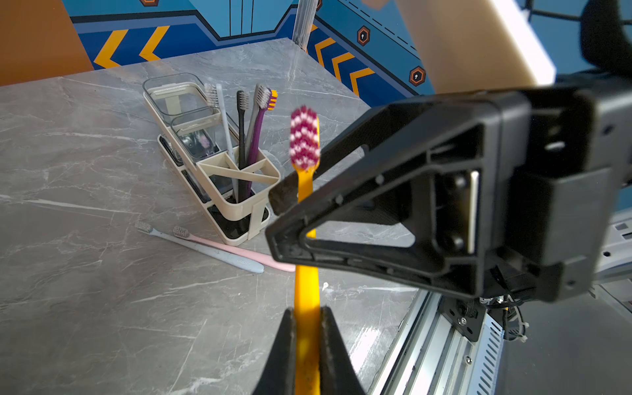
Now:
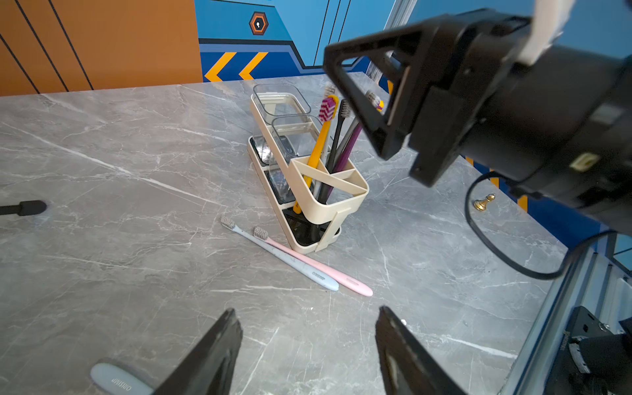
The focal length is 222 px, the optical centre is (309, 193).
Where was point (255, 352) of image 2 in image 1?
[184, 347]
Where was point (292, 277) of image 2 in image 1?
[218, 270]
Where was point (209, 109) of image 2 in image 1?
[105, 104]
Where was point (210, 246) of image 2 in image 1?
[125, 258]
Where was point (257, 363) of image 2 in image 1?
[187, 356]
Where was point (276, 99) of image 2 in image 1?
[177, 91]
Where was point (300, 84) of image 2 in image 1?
[216, 60]
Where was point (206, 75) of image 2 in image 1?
[96, 60]
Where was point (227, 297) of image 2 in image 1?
[150, 304]
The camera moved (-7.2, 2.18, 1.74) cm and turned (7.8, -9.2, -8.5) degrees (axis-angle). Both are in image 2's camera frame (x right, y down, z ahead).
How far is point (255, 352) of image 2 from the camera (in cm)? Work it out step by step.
In image 1: (184, 347)
Lens distortion: small, but non-square pixels can throw off triangulation
Depth ≈ 24.1 cm
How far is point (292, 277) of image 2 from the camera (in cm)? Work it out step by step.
In image 1: (218, 270)
Lens distortion: small
Without the rotation = (218, 270) rotated by (-7.8, 9.2, 8.5) degrees = (241, 288)
Disparity in x = 241 − 292 = -51 px
Pixels from centre = 241 − 309 = -68 px
Depth = (focal length × move right − pixels from centre × move ahead) ÷ disparity = (222 × (-7.2) − (-68) × 1.74) ÷ (-51) = (-1598.4 − (-118.32)) ÷ (-51) = -1480.08 ÷ (-51) = 29.0 cm
